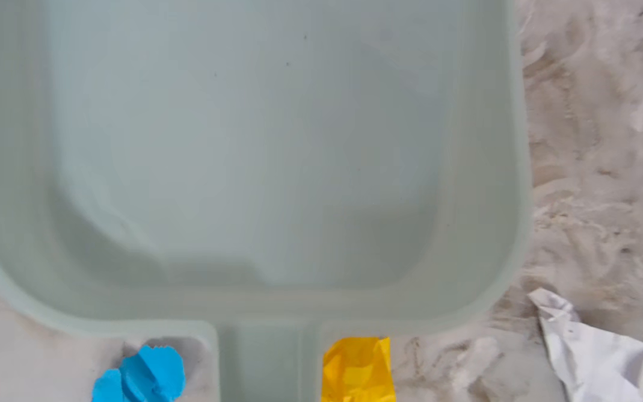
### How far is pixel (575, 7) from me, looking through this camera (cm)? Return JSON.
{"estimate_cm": 26.9}

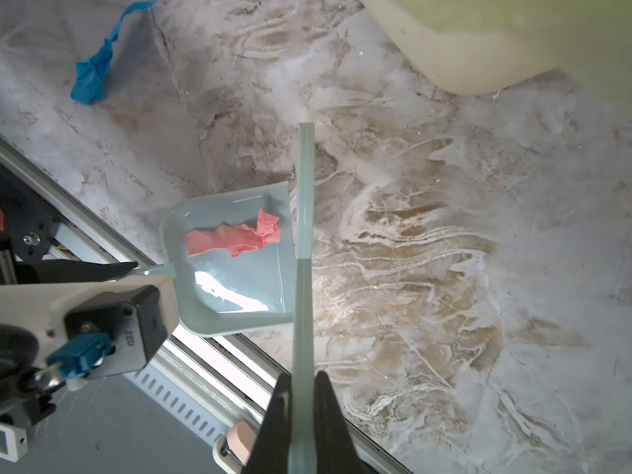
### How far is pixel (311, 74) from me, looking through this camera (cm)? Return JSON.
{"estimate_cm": 22.3}

